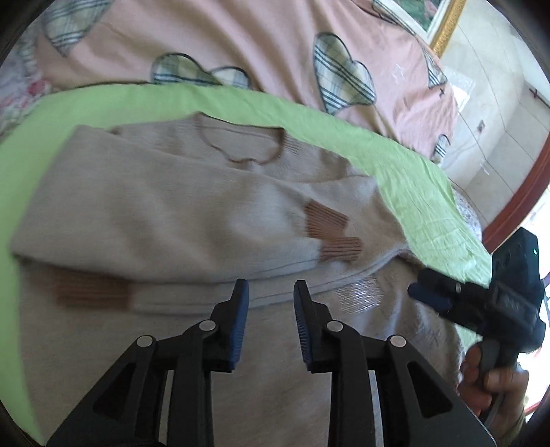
Input: what's the real distance the beige knit sweater at <165, 213> to the green sheet at <309, 113>
(A) 19.4 centimetres (B) 36.9 centimetres
Output: B
Input: farther from camera: the green sheet at <309, 113> or the beige knit sweater at <165, 213>?
(A) the green sheet (B) the beige knit sweater
Output: A
Input: Give me the depth of the spot at pixel <293, 217>.
(A) 21.7 centimetres (B) 11.2 centimetres (C) 5.8 centimetres
Output: A
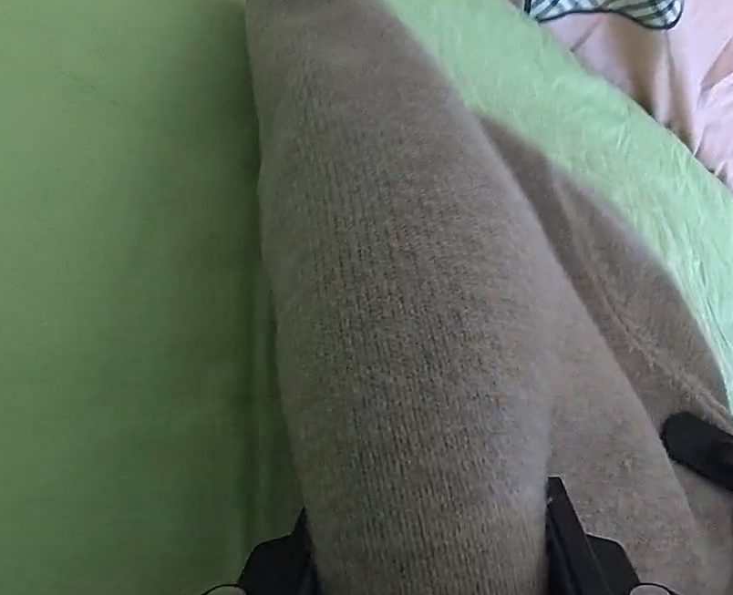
Input: what's the real distance the spot at pixel <222, 152> to the beige knitted garment at <394, 319>
(A) 27.1 centimetres (B) 7.4 centimetres (C) 17.6 centimetres (D) 11.4 centimetres
Output: D
Input: farther from camera: the spot at pixel <20, 217> or the beige knitted garment at <394, 319>?
(A) the beige knitted garment at <394, 319> (B) the spot at pixel <20, 217>
Output: B
Input: Give me the depth of the spot at pixel <56, 228>.
(A) 27.6 centimetres (B) 13.8 centimetres
Output: B
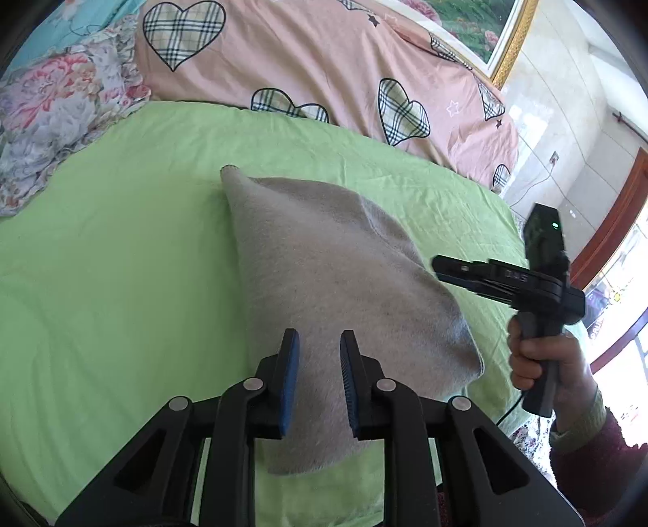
Input: what's the real distance the pink heart-print quilt at <324, 61> to the grey garment at <324, 284>
(A) 20.2 centimetres (B) 32.7 centimetres (C) 85.5 centimetres (D) 52.9 centimetres
Output: D
Input: farther from camera: the grey garment at <324, 284> or the spot at pixel <161, 148>?
(A) the grey garment at <324, 284> (B) the spot at pixel <161, 148>
Output: B
Input: Give me the depth of the pink heart-print quilt at <324, 61>.
(A) 41.3 centimetres (B) 78.2 centimetres (C) 11.5 centimetres (D) 21.8 centimetres
Output: A
